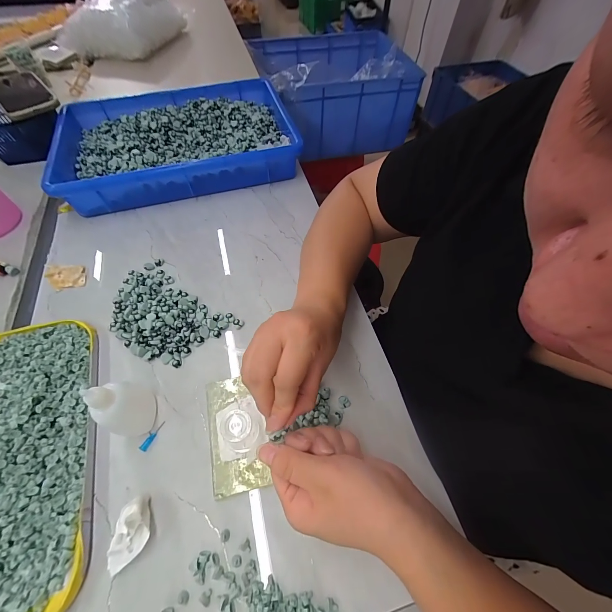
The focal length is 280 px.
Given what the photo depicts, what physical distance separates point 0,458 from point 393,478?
332 millimetres

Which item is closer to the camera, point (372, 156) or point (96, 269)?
point (96, 269)

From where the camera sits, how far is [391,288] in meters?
0.842

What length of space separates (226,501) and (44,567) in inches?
5.66

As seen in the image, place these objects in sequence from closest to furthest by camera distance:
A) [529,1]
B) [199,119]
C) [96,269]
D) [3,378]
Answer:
[3,378], [96,269], [199,119], [529,1]

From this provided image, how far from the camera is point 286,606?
8.54 inches

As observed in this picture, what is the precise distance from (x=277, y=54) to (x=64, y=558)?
1.404 metres

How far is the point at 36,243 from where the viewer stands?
412mm

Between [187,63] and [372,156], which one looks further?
[372,156]

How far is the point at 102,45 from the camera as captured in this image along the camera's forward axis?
2.378 feet

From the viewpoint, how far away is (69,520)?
24.0 cm

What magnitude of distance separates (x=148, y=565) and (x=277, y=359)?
0.680ft

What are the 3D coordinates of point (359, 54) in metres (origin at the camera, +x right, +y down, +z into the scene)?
(0.213, -0.997, 1.127)

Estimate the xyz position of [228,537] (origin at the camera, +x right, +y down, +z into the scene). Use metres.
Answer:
(-0.067, 0.198, 0.243)

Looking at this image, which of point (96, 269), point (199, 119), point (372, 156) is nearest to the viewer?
point (96, 269)

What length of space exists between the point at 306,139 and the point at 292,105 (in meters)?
0.130

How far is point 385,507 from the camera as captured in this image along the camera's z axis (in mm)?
180

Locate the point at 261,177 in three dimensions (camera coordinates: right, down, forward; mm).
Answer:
(-73, -210, 468)

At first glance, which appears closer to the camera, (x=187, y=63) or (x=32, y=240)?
(x=32, y=240)

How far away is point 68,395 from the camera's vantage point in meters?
0.292

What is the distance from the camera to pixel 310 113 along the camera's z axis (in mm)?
880

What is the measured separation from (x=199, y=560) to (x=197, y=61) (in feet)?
4.060

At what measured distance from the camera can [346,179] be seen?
1.226 ft
